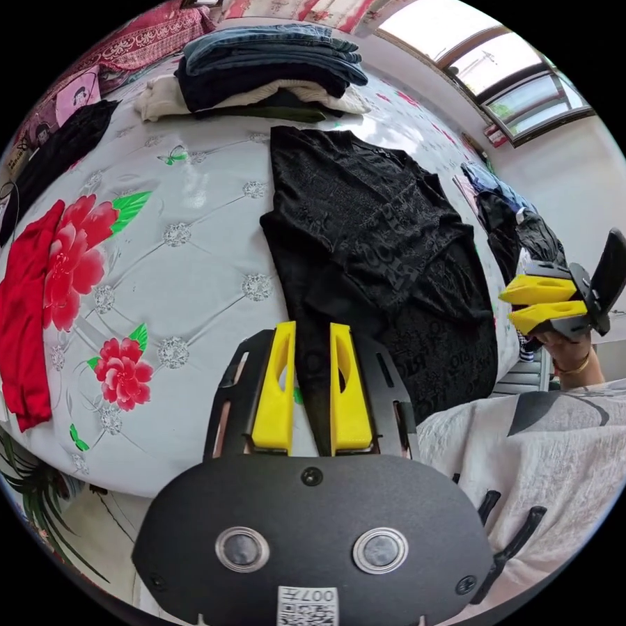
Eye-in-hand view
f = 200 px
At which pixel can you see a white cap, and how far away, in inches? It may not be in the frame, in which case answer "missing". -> missing
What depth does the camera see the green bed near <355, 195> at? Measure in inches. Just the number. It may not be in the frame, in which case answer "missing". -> missing
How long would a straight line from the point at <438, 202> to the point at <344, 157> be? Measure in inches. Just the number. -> 11.3
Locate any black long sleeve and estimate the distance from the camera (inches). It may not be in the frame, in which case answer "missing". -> <377, 262>, 11.2 inches
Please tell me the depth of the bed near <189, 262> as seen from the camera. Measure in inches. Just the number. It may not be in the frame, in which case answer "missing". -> 8.0
